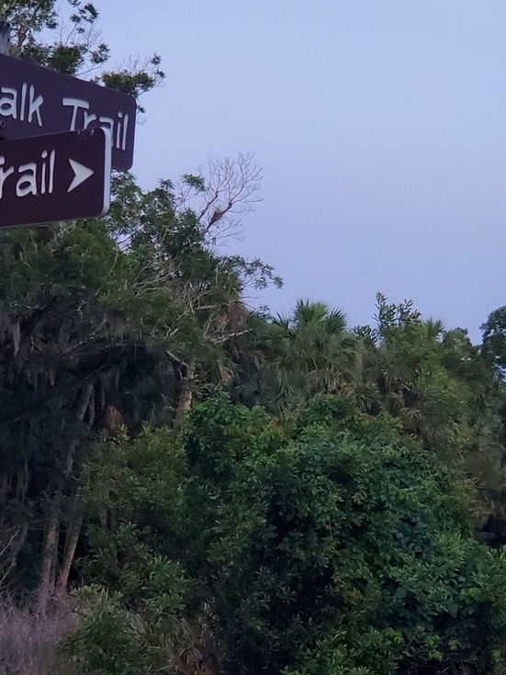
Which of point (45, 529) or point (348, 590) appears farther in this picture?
point (45, 529)

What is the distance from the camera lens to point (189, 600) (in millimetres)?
7450

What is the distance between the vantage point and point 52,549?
24098 mm

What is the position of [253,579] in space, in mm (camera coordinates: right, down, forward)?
(1, 1216, 7121)

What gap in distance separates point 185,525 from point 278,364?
1964cm

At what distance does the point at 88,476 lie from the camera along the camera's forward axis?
1867 centimetres

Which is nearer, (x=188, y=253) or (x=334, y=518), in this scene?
(x=334, y=518)

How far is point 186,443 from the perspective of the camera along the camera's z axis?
7688mm

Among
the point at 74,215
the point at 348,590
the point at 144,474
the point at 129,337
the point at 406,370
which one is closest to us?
the point at 74,215

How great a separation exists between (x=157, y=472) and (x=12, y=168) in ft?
18.3

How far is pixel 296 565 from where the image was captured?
7.00 metres

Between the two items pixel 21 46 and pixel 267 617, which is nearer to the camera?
pixel 267 617

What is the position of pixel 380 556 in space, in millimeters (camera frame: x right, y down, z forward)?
(646, 1111, 7157)

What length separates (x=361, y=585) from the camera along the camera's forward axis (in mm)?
7048

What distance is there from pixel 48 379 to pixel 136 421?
6.16ft

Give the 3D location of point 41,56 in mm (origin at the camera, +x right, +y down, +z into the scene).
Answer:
(-3664, -4886, 25036)

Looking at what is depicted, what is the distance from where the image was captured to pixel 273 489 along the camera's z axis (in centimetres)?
710

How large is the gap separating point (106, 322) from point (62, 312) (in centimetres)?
72

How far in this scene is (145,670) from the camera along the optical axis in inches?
286

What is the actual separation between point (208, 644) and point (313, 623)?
2.07 feet

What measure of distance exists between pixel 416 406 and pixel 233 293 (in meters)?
4.98

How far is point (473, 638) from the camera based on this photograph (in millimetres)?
7084

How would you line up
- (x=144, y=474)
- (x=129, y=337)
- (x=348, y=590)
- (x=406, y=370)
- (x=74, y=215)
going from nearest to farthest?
(x=74, y=215) → (x=348, y=590) → (x=144, y=474) → (x=129, y=337) → (x=406, y=370)
